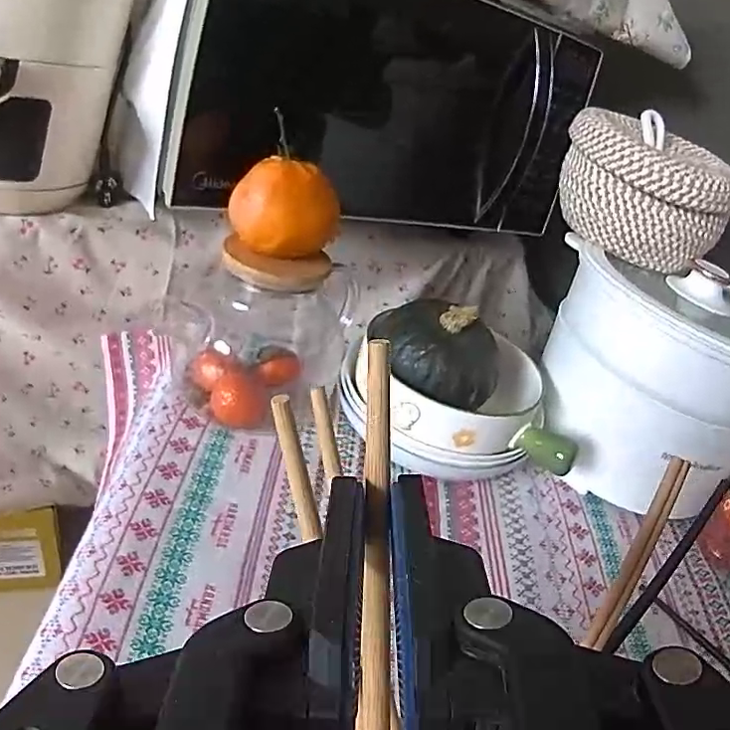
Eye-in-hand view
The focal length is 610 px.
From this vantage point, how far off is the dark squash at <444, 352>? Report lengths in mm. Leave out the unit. 450
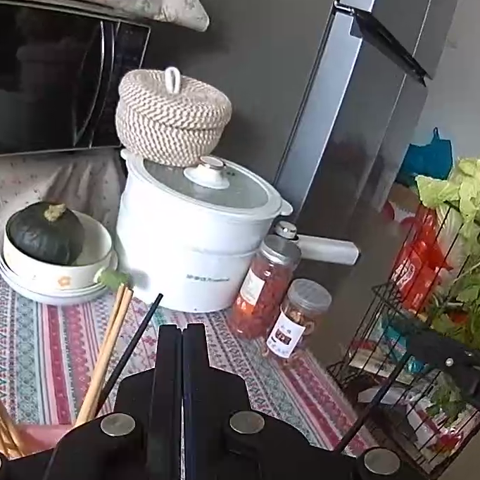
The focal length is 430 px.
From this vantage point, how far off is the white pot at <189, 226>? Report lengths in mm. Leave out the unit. 555
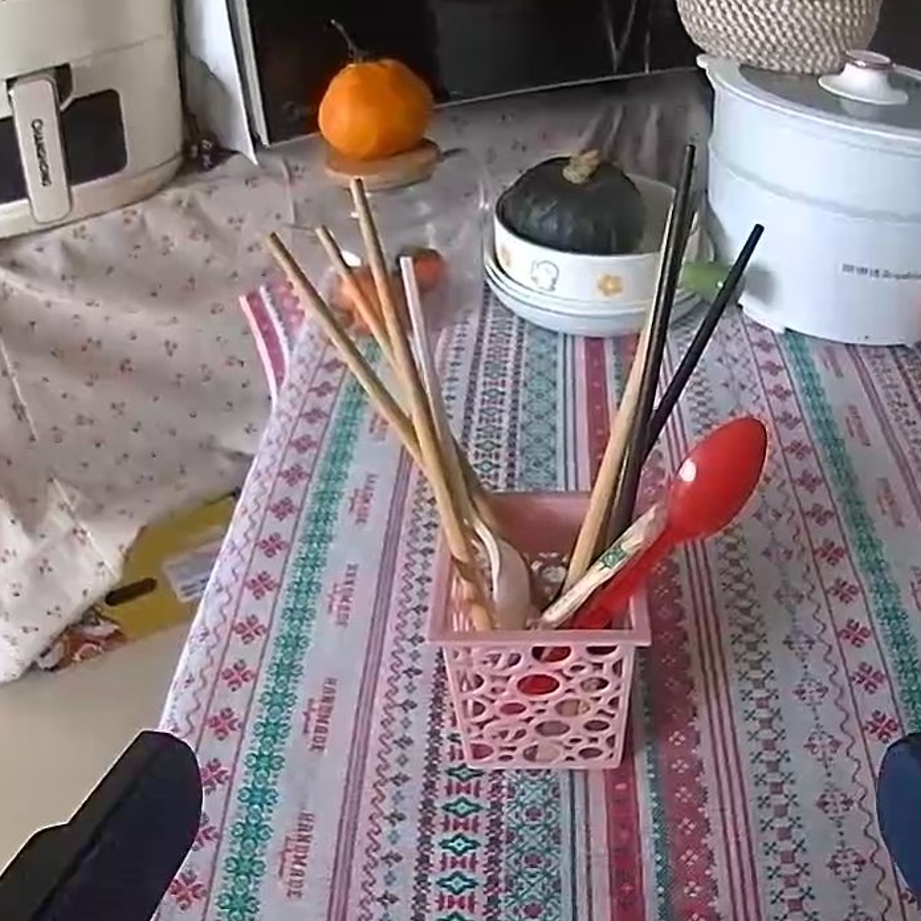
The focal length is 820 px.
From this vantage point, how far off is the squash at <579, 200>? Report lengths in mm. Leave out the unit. 542
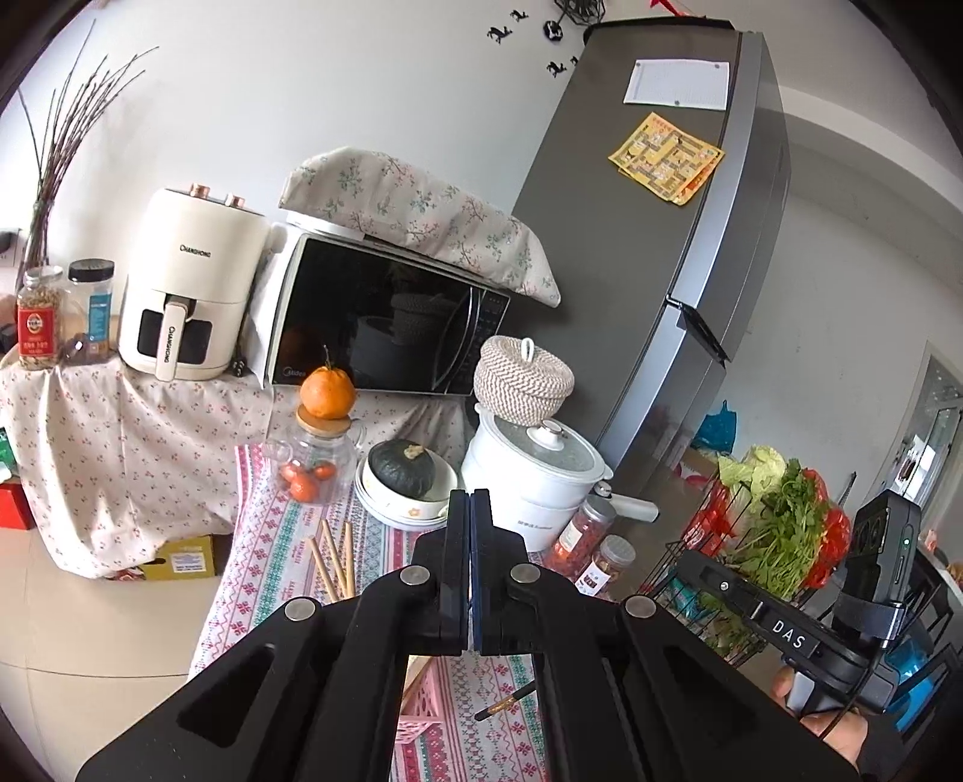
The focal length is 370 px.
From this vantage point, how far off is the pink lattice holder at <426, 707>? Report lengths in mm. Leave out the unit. 241
